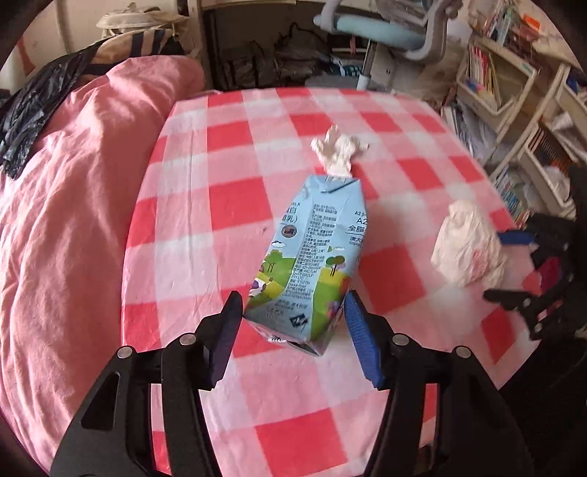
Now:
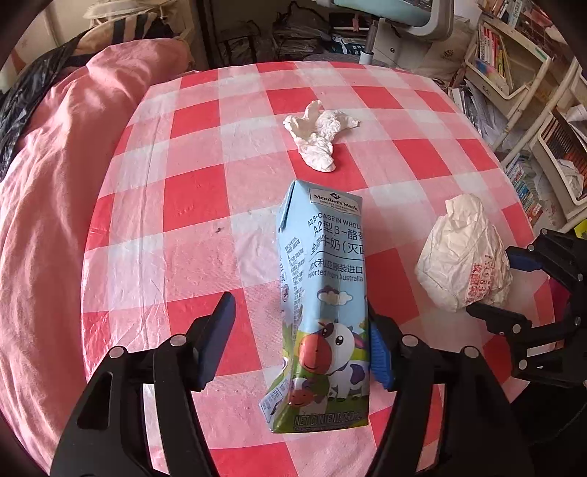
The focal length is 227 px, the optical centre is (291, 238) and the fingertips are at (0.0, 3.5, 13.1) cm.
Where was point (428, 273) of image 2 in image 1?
[441, 259]
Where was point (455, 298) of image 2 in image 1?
[462, 276]
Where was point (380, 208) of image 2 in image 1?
[391, 214]
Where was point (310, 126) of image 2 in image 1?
[330, 148]
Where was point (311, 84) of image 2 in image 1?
[326, 111]
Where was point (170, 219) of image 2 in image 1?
[217, 220]
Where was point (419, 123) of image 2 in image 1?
[417, 144]
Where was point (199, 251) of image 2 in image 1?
[248, 247]
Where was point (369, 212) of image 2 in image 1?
[382, 218]
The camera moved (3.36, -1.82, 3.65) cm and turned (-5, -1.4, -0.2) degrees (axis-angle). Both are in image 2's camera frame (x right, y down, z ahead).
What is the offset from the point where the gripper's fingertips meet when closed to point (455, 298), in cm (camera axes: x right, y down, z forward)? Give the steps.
In image 1: (462, 276)
Lens distortion: too large to triangulate
Estimated depth ≈ 12.6 cm
Right of the camera ≈ 11.6 cm
Down from the camera ≈ 4.2 cm
Offset = (right, down, depth) - fingertips = (11.6, 4.2, 12.6) - (0.0, 3.5, 13.1) = (11.6, 0.7, -0.5) cm
Between the fingers? no
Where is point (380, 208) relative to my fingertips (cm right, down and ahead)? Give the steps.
In image 1: (391, 214)
Lens distortion: too large to triangulate
Estimated depth ≈ 16.9 cm
Right of the camera ≈ 7.0 cm
Down from the camera ≈ -2.4 cm
Offset = (right, down, depth) - fingertips = (7.0, -2.4, 16.9) - (0.0, 3.5, 13.1) = (7.0, -5.9, 3.8) cm
Between the fingers? no
